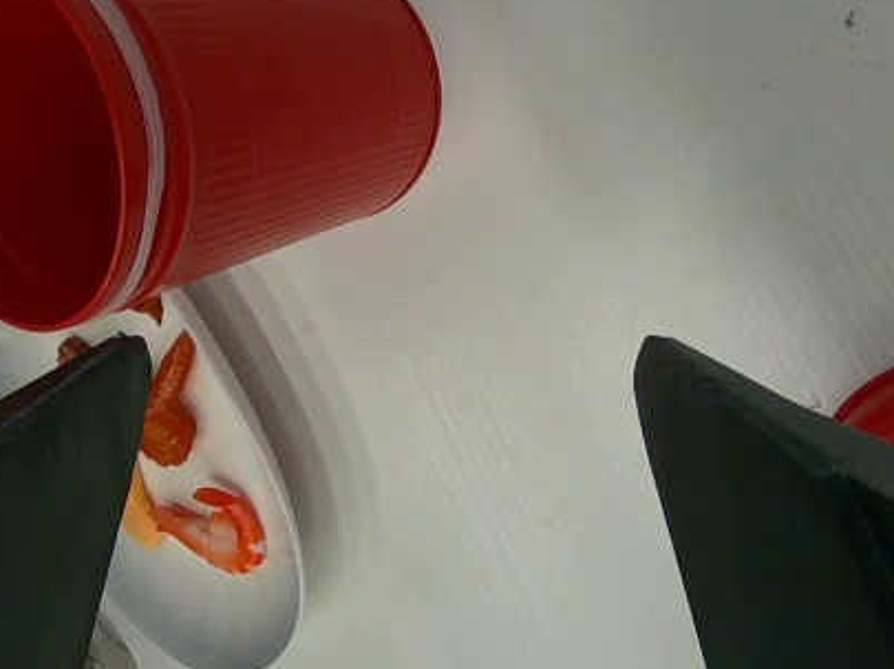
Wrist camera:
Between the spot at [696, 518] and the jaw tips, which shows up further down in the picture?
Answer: the spot at [696, 518]
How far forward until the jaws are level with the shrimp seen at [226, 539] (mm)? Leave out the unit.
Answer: 85
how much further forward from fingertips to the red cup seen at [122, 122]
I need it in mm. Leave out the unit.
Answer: 71
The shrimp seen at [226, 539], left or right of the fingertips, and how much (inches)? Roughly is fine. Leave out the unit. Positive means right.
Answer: -3
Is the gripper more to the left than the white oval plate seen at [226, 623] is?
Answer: no
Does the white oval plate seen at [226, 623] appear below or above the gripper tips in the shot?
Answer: below
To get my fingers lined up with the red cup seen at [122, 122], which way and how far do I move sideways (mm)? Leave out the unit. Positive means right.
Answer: -63
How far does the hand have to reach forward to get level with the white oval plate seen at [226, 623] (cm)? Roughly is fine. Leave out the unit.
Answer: 6
